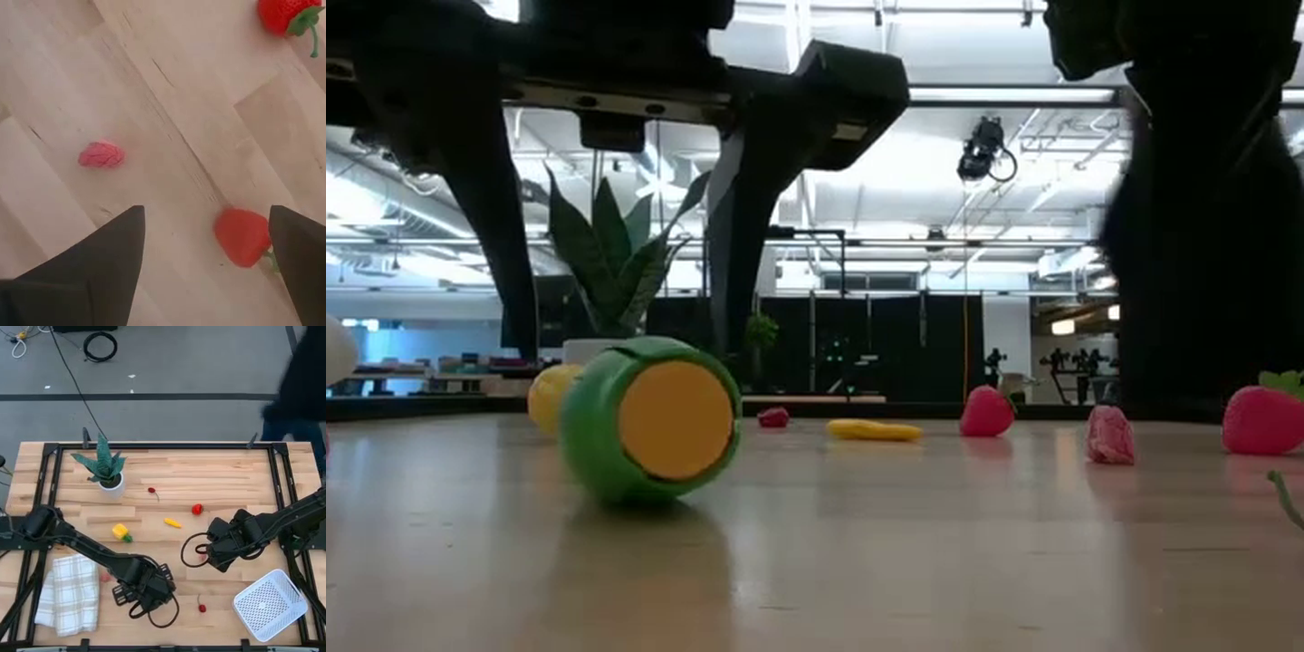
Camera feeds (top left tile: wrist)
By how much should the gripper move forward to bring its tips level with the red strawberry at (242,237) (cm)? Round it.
8 cm
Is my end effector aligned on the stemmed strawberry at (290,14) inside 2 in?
No
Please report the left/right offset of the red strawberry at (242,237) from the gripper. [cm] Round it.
Right 3 cm
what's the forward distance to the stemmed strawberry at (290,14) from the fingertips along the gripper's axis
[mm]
131 mm
